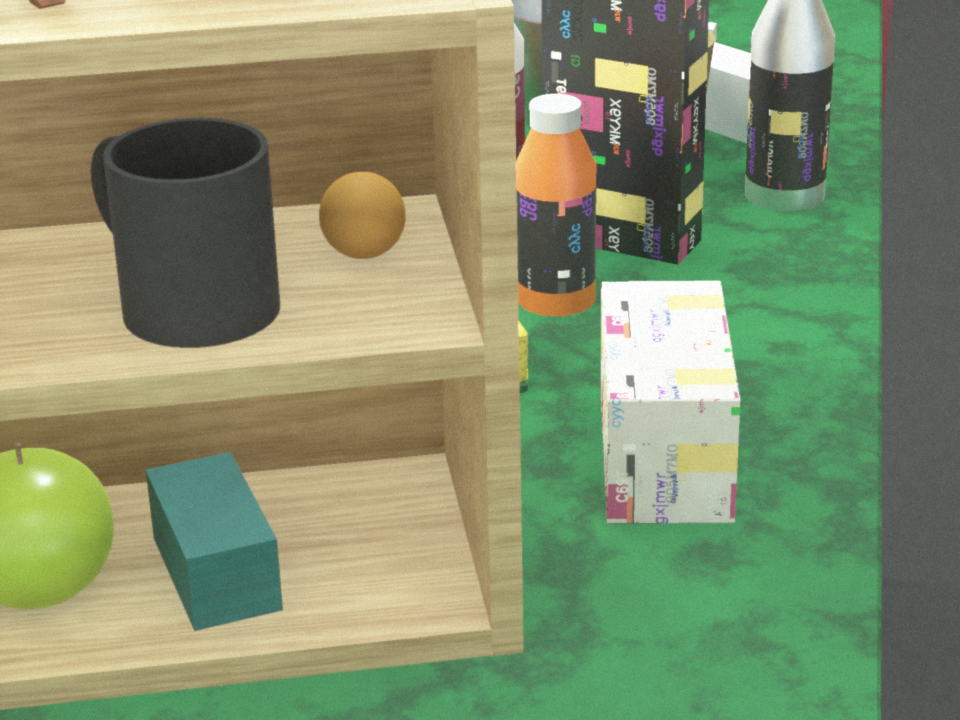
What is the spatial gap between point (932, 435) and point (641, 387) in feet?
4.507

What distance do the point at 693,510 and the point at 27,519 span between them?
332 mm

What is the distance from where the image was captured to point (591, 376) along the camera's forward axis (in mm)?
1185

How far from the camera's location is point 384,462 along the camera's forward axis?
1.080m

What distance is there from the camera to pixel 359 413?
1.068 meters

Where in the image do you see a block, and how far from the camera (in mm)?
(214, 541), 947 mm

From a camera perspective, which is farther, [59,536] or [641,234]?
[641,234]

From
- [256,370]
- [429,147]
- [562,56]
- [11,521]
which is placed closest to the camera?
[256,370]

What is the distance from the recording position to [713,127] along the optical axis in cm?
149.1

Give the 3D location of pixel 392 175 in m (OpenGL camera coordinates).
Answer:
(-0.043, 0.090, -1.006)

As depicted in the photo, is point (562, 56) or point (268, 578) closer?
point (268, 578)

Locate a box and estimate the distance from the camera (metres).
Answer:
(668, 403), 1.016 metres

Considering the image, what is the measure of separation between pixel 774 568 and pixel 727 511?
0.045m

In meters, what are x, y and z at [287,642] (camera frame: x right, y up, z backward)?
(-0.088, -0.129, -0.946)

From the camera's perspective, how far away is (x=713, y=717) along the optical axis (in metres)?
0.915

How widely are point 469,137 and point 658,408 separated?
0.215 metres

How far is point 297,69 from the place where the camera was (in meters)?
0.973

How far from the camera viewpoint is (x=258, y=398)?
105.4 centimetres

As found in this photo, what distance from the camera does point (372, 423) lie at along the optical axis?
3.516 ft
